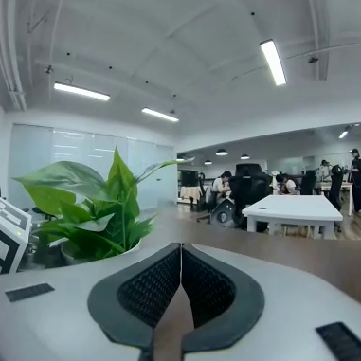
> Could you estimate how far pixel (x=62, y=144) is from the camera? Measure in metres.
~3.029 metres
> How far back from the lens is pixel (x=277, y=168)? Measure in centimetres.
~510.8 centimetres
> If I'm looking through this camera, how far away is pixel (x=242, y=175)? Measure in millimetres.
~1650 millimetres
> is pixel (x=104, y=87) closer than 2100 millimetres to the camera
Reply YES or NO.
NO
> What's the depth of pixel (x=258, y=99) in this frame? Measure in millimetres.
~3420 millimetres
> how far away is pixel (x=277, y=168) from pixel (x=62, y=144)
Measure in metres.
~7.272 metres
